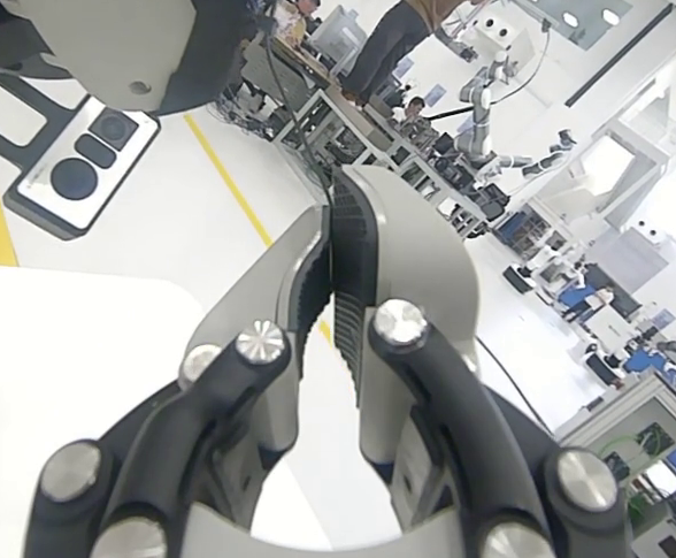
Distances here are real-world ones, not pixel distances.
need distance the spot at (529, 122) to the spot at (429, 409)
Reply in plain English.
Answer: Measured in 3D, the distance from the spot at (529, 122) to the spot at (429, 409) is 6.15m.
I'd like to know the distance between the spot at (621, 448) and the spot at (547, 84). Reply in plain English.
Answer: The 3D distance between the spot at (621, 448) and the spot at (547, 84) comes to 4.63m.
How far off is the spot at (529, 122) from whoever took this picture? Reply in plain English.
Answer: Along the camera's viewing axis, the spot at (529, 122) is 5.56m out.
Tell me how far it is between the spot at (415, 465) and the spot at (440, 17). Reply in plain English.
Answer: As the crow flies, the spot at (415, 465) to the spot at (440, 17) is 4.09m.
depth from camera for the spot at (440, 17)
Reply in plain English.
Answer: In this image, the depth of the spot at (440, 17) is roughly 3.58m.
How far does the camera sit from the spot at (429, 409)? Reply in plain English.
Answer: The z-distance from the camera to the spot at (429, 409) is 0.08m.
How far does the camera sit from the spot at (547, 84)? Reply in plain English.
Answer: The depth of the spot at (547, 84) is 6.07m.
